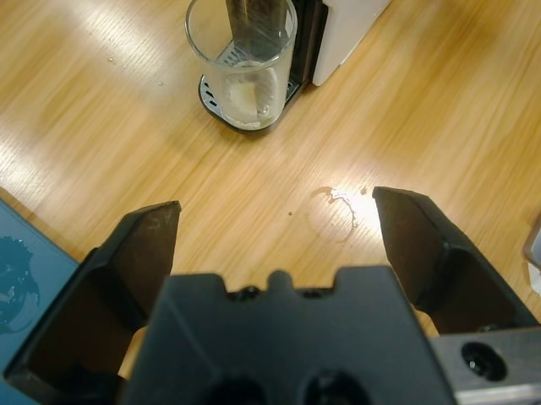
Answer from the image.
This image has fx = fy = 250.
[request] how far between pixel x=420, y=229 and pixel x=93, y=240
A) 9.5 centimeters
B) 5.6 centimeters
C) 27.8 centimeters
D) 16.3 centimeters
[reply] C
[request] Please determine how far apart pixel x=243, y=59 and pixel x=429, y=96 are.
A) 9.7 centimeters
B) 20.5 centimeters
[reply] B
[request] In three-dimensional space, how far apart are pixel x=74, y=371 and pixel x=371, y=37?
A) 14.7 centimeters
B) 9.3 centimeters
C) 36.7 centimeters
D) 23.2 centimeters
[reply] C
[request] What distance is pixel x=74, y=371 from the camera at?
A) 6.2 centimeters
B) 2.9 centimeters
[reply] A
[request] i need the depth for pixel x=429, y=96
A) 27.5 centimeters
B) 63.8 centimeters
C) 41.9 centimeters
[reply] A
